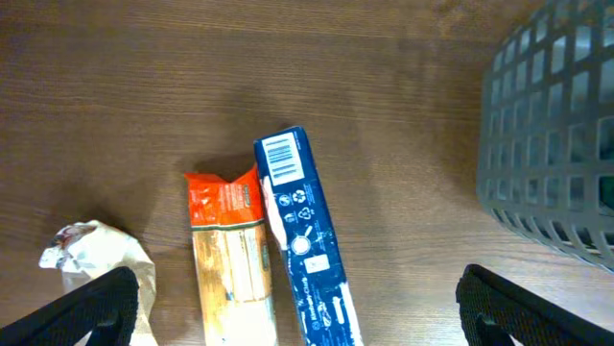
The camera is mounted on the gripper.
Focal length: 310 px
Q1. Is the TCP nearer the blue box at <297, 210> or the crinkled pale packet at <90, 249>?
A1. The blue box

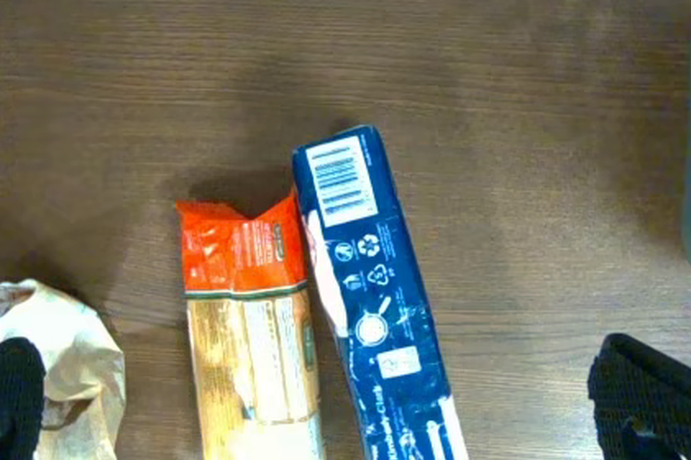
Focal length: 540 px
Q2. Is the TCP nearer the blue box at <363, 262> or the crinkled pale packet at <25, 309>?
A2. The blue box

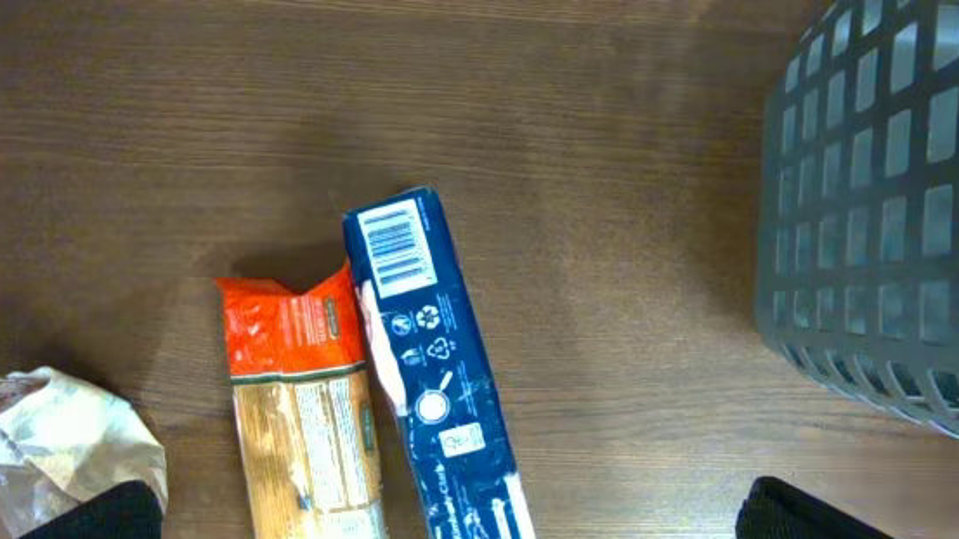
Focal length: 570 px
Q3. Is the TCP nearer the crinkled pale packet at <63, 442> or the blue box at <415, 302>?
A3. The blue box

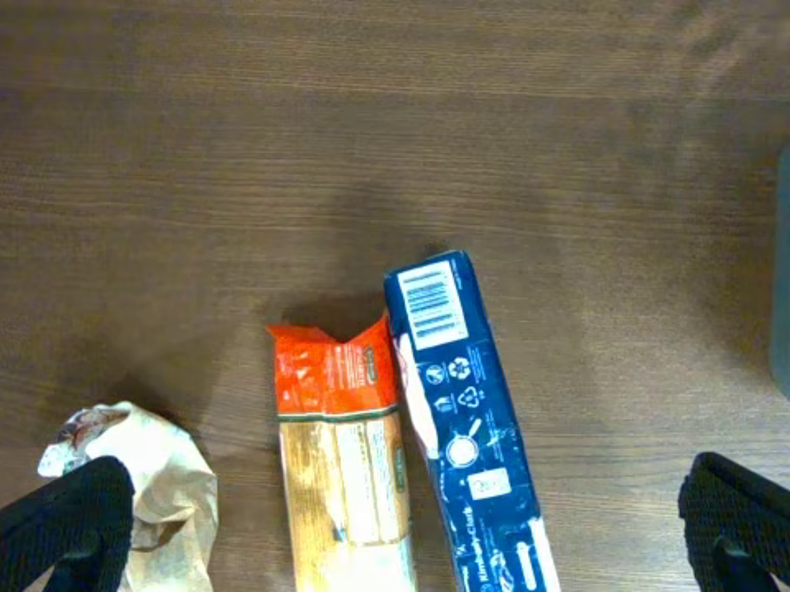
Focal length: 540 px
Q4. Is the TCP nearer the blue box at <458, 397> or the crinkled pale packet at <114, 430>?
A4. The blue box

